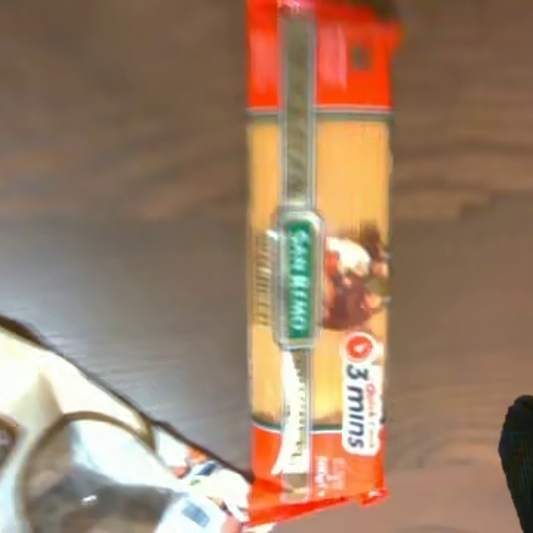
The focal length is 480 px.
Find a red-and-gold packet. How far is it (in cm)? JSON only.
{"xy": [320, 42], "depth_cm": 24.6}
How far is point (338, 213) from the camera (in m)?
0.264
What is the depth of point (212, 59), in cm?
27.2
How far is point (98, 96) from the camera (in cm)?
26.7
